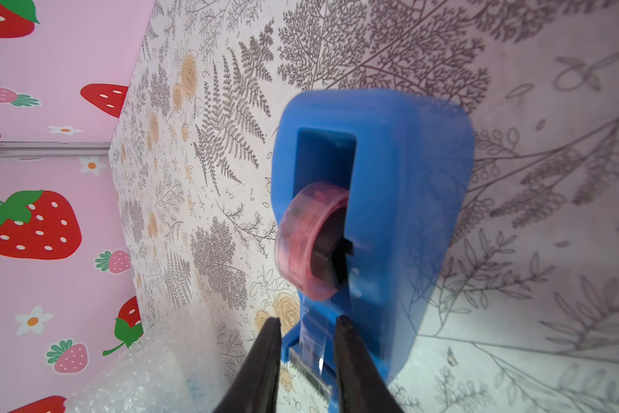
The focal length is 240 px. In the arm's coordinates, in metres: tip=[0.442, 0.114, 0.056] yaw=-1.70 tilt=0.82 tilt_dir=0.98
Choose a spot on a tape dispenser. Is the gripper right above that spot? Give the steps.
Tape dispenser: pixel (391, 211)
Where the gripper would land: (328, 318)
Gap right in the image ≈ 0.036 m
Gap up in the image ≈ 0.052 m
Image right, in the arm's axes = (cos(yaw), sin(yaw)) = (cos(-1.70), sin(-1.70)) = (-0.129, -0.992)
Image up, in the arm's axes = (-sin(yaw), cos(yaw)) = (0.992, -0.129)
Move = gap right · image right + gap up · image up = 0.036 · (-0.129, -0.992) + 0.052 · (0.992, -0.129) = (0.047, -0.042) m
New position = tip + move = (0.442, 0.114) + (0.047, -0.042) = (0.489, 0.072) m
Distance to move = √(0.047² + (-0.042)²) = 0.063 m
Lined up (within 0.02 m)? 0.063 ≥ 0.02, so no
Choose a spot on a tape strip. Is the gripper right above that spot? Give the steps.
Tape strip: pixel (310, 331)
Where the gripper would land: (328, 318)
Gap right in the image ≈ -0.008 m
Gap up in the image ≈ -0.008 m
Image right, in the arm's axes = (cos(yaw), sin(yaw)) = (cos(-1.70), sin(-1.70)) = (-0.129, -0.992)
Image up, in the arm's axes = (-sin(yaw), cos(yaw)) = (0.992, -0.129)
Move = gap right · image right + gap up · image up = -0.008 · (-0.129, -0.992) + (-0.008) · (0.992, -0.129) = (-0.007, 0.009) m
New position = tip + move = (0.442, 0.114) + (-0.007, 0.009) = (0.435, 0.123) m
Distance to move = √((-0.007)² + 0.009²) = 0.011 m
Lined up (within 0.02 m)? 0.011 < 0.02, so yes
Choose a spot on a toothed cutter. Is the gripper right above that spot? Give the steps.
Toothed cutter: pixel (310, 374)
Where the gripper would land: (328, 318)
Gap right in the image ≈ 0.000 m
Gap up in the image ≈ -0.017 m
Image right, in the arm's axes = (cos(yaw), sin(yaw)) = (cos(-1.70), sin(-1.70)) = (-0.129, -0.992)
Image up, in the arm's axes = (-sin(yaw), cos(yaw)) = (0.992, -0.129)
Move = gap right · image right + gap up · image up = 0.000 · (-0.129, -0.992) + (-0.017) · (0.992, -0.129) = (-0.017, 0.002) m
New position = tip + move = (0.442, 0.114) + (-0.017, 0.002) = (0.425, 0.116) m
Distance to move = √((-0.017)² + 0.002²) = 0.017 m
Lined up (within 0.02 m)? 0.017 < 0.02, so yes
